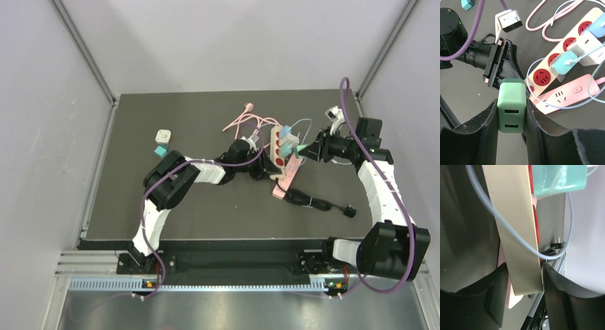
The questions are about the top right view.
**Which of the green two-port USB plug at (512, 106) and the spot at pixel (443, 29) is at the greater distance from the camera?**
the spot at pixel (443, 29)

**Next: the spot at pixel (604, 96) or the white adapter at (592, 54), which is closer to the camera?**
the white adapter at (592, 54)

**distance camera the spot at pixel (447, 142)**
36 mm

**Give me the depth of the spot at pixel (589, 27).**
237 mm

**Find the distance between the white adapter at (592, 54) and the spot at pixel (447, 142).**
255 mm

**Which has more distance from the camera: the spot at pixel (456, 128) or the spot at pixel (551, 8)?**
the spot at pixel (551, 8)

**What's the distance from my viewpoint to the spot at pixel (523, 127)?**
129 mm

